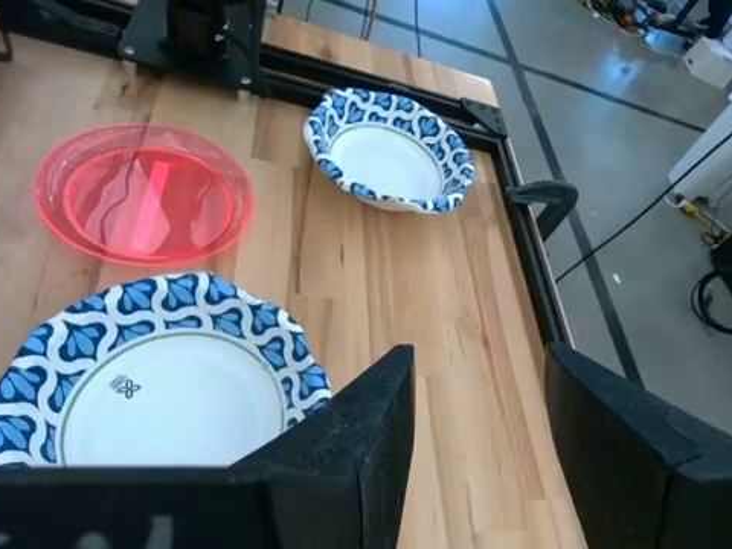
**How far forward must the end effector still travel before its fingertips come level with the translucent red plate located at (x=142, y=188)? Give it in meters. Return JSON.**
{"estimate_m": 0.320}

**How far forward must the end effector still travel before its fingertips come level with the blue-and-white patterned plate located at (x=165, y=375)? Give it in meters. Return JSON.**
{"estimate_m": 0.197}

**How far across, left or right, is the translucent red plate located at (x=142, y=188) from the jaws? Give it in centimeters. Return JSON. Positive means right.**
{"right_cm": -26.2}

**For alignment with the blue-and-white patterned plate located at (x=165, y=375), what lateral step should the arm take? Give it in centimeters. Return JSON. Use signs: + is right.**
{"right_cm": -19.9}

